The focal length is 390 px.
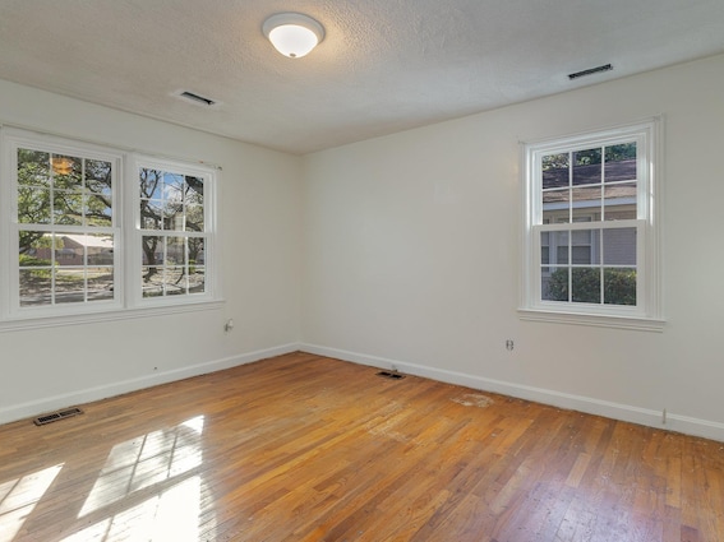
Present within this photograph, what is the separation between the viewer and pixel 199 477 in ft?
7.55

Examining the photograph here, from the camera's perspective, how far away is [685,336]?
9.99 ft

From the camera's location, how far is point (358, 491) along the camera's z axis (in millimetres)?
2199

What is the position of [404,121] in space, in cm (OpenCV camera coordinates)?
(44, -160, 417)

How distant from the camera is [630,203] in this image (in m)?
3.32

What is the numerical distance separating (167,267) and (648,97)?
15.4ft

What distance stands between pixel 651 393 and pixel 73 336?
4.91m

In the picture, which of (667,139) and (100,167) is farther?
(100,167)

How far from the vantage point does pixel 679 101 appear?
9.97 ft

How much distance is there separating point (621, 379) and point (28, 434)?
15.3 feet

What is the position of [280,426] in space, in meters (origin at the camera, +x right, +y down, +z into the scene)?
(-0.65, 1.23, 3.04)

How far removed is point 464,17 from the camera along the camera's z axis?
92.9 inches

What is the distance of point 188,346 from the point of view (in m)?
4.28

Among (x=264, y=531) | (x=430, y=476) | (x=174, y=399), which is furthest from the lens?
(x=174, y=399)

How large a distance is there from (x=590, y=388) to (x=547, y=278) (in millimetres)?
1009

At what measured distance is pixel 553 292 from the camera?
12.2ft

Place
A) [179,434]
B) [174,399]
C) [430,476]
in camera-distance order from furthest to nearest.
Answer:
[174,399] → [179,434] → [430,476]

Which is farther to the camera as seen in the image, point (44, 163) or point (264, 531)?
point (44, 163)

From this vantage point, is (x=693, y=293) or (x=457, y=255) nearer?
(x=693, y=293)

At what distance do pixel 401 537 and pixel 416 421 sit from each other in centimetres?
137

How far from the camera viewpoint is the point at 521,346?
3757 millimetres

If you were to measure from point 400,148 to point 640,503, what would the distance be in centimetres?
373

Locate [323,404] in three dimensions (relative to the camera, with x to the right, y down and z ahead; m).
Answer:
(-0.35, 1.22, 3.52)
